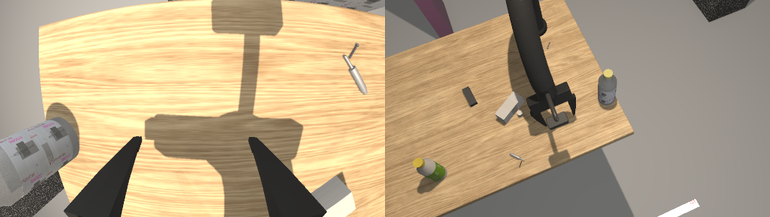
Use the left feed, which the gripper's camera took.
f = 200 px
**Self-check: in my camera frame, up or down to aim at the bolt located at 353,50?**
up

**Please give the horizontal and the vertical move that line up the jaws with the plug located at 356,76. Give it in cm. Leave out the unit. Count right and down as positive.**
18.1, -5.0

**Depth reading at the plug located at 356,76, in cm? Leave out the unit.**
17.2

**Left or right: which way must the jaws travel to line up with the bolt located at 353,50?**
right

